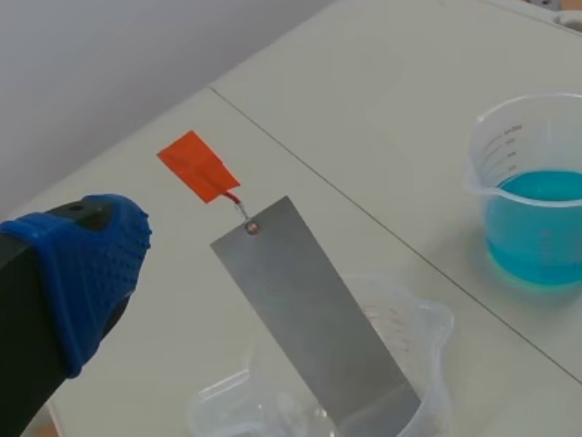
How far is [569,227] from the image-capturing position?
0.304 meters

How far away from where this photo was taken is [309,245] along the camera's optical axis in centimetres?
28.8

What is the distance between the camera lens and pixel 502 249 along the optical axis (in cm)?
34.6

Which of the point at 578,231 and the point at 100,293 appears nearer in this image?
the point at 100,293

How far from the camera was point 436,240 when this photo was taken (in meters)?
0.399

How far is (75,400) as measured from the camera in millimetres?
404

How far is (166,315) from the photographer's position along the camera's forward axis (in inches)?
16.97

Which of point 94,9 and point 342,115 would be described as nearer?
point 342,115

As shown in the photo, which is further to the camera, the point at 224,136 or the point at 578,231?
the point at 224,136

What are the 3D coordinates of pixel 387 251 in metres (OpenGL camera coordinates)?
(0.067, -0.023, -0.406)

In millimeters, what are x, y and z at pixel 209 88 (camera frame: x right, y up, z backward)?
(-85, 137, -619)

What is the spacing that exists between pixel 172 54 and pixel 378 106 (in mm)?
331

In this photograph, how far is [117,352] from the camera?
0.421 meters

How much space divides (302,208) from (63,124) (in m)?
0.384

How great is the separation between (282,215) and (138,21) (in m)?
0.497

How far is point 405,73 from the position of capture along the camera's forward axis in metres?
0.533

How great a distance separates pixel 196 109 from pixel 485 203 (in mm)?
352
